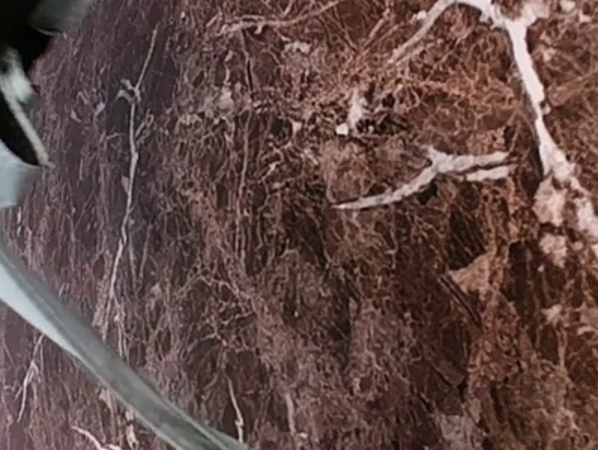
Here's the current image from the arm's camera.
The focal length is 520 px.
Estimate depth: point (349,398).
7.4 inches.

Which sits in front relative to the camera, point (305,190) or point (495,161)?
Point (495,161).

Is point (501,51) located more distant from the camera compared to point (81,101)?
No.

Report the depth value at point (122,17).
13.2 inches.

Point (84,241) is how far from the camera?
13.1 inches.

